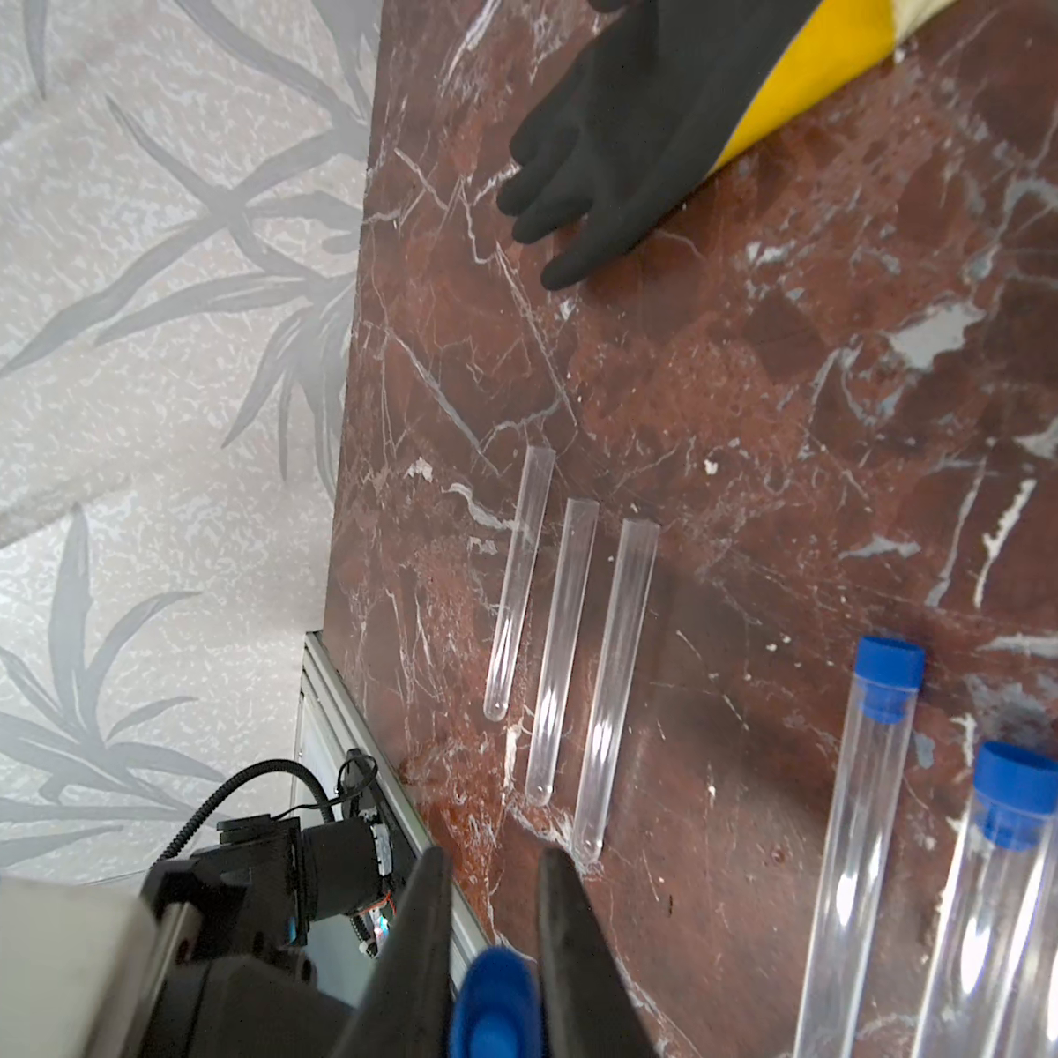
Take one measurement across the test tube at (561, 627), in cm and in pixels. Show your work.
Actual size ≈ 15.4 cm
Endpoints: (533, 803), (583, 499)
Size in pixels = √((583 − 533)² + (803 − 499)²) = 308 px
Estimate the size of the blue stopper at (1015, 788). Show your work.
Actual size ≈ 2.2 cm
Endpoints: (1003, 848), (1023, 749)
Size in pixels = √((1023 − 1003)² + (848 − 749)²) = 101 px
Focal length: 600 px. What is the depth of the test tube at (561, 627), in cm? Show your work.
Distance = focal length × actual size / size in pixels = 600 × 15.4 / 308 = 30.0 cm
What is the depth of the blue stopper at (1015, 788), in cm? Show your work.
Distance = focal length × actual size / size in pixels = 600 × 2.2 / 101 = 13.1 cm
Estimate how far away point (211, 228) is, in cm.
58.7
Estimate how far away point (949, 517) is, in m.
0.161
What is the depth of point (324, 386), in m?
0.672
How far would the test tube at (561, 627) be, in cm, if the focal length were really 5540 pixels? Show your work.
Distance = focal length × actual size / size in pixels = 5540 × 15.4 / 308 = 277.0 cm
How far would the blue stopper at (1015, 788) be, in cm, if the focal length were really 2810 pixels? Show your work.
Distance = focal length × actual size / size in pixels = 2810 × 2.2 / 101 = 61.2 cm
